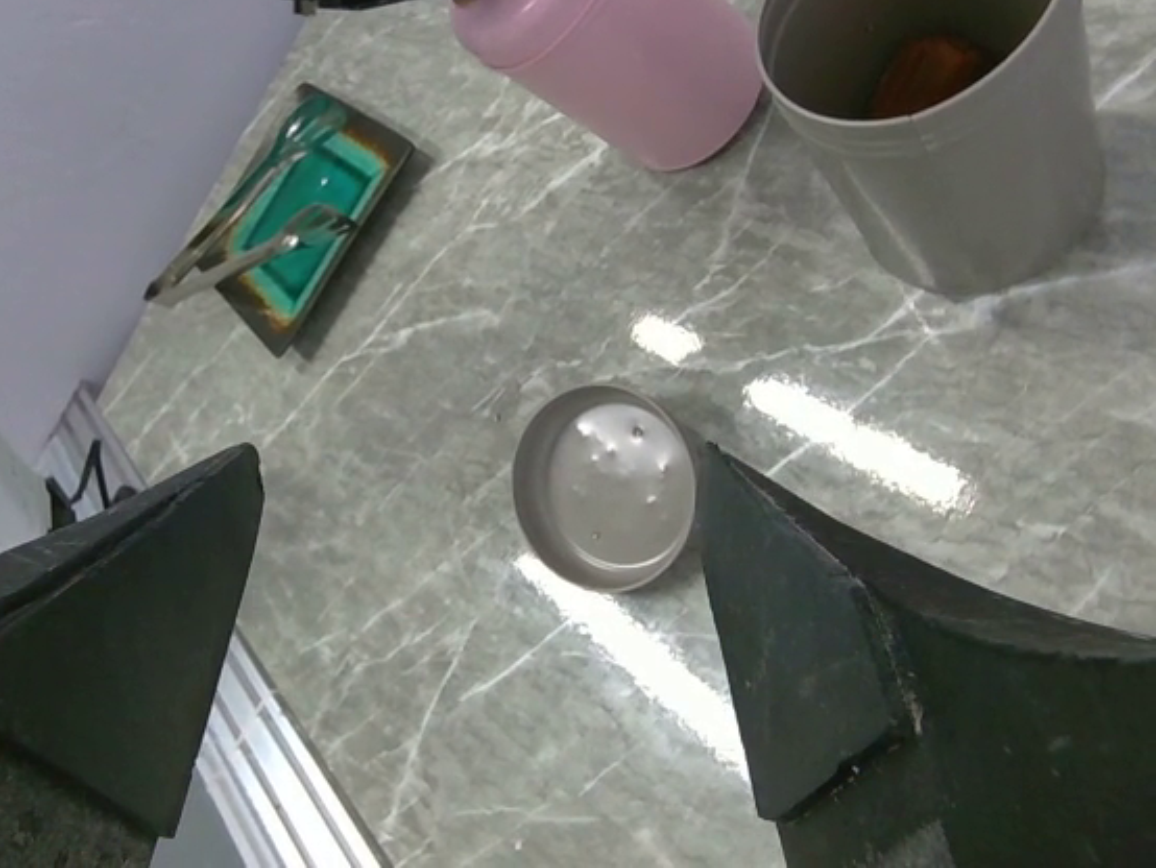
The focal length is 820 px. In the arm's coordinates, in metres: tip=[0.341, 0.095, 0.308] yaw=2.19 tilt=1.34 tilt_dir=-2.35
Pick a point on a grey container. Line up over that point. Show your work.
Grey container: pixel (969, 195)
Going straight down, the gripper lands at: (889, 616)
Offset right in the picture ≈ 0.076 m
Offset up in the picture ≈ 0.140 m
Picture right, in the arm's axes = (cos(yaw), sin(yaw)) = (cos(2.19), sin(2.19)) = (-0.580, 0.814)
Picture up, in the arm's axes = (-sin(yaw), cos(yaw)) = (-0.814, -0.580)
Move = offset right · picture right + offset up · picture up = 0.076 · (-0.580, 0.814) + 0.140 · (-0.814, -0.580) = (-0.158, -0.019) m
New position = tip + move = (0.341, 0.095) + (-0.158, -0.019) = (0.183, 0.076) m
Distance to move = √((-0.158)² + (-0.019)²) = 0.159 m
Lined up already (within 0.02 m)? 0.159 ≥ 0.02, so no
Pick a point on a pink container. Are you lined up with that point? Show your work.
Pink container: pixel (601, 21)
Going straight down, the gripper lands at: (889, 616)
Offset right in the picture ≈ -0.054 m
Offset up in the picture ≈ 0.273 m
Picture right, in the arm's axes = (cos(yaw), sin(yaw)) = (cos(2.19), sin(2.19)) = (-0.580, 0.814)
Picture up, in the arm's axes = (-sin(yaw), cos(yaw)) = (-0.814, -0.580)
Move = offset right · picture right + offset up · picture up = -0.054 · (-0.580, 0.814) + 0.273 · (-0.814, -0.580) = (-0.191, -0.202) m
New position = tip + move = (0.341, 0.095) + (-0.191, -0.202) = (0.150, -0.107) m
Distance to move = √((-0.191)² + (-0.202)²) = 0.278 m
Lined up (within 0.02 m)? 0.278 ≥ 0.02, so no
